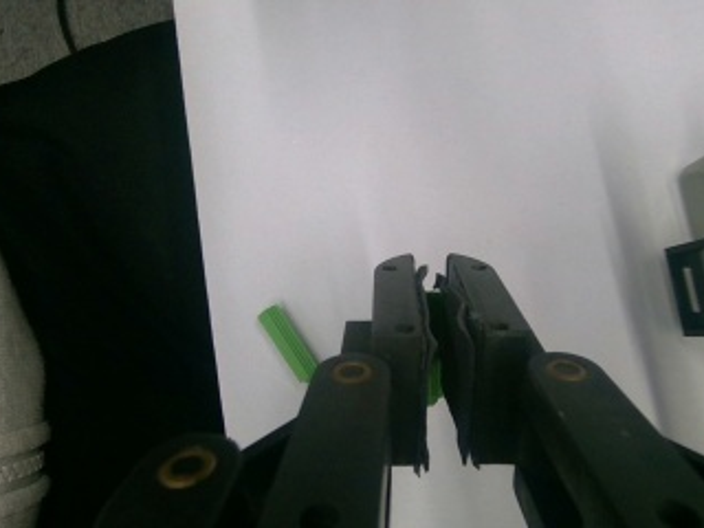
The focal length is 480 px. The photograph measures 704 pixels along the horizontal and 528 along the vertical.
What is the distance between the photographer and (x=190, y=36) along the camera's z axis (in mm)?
163

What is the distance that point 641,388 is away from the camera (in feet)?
0.450

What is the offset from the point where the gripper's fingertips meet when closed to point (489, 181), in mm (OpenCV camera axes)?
(26, -33, 37)

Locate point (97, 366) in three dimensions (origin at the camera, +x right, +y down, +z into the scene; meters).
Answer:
(-0.125, 0.051, 0.246)

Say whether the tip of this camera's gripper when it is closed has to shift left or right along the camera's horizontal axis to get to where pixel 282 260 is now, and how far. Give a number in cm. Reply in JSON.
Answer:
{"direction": "left", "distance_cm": 3.9}

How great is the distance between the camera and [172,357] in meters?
0.253

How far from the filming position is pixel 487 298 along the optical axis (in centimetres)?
8.0

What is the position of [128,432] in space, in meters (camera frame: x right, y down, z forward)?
(-0.107, 0.081, 0.238)

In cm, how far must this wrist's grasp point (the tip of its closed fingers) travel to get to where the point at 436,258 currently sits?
3.8

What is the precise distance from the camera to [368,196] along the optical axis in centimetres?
15.1

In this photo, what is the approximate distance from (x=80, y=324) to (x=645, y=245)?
0.837ft

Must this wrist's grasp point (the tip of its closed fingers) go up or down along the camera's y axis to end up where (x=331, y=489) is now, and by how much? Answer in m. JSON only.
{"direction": "down", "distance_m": 0.016}

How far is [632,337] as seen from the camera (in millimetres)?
139

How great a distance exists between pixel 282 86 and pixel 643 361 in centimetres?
14.3

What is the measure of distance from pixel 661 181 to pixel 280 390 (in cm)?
13.6

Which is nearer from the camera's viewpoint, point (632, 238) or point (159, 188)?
point (632, 238)

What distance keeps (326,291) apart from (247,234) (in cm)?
3.1

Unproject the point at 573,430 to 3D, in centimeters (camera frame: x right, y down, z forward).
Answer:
(2.6, 2.0, 5.4)

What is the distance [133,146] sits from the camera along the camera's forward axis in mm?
272

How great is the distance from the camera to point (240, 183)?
0.156m

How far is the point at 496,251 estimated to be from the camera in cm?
14.6

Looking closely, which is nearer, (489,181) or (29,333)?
(489,181)

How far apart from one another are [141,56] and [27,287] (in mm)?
151

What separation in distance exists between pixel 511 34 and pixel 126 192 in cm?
21.1

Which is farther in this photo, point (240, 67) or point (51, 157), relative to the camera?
point (51, 157)

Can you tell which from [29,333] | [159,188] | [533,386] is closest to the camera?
[533,386]

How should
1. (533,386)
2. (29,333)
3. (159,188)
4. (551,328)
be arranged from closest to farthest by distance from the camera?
(533,386) → (551,328) → (29,333) → (159,188)
